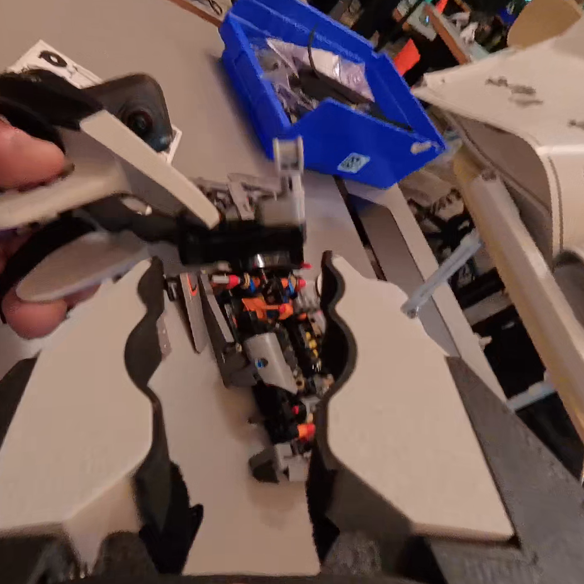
I'd like the distance from the camera to point (x=141, y=218). I need it in inches. Number only.
Answer:
6.9
Depth estimate for point (x=110, y=44), please. I need it in inches. Number only.
Answer:
18.3
How far into the scene is point (x=55, y=462), counting from the camera in inches? Number only.
Answer:
2.6
For this image, is point (x=363, y=359) less than 2 inches away from the camera?
Answer:
nope
the depth at point (x=417, y=37) in inches? Number only.
Answer:
89.1
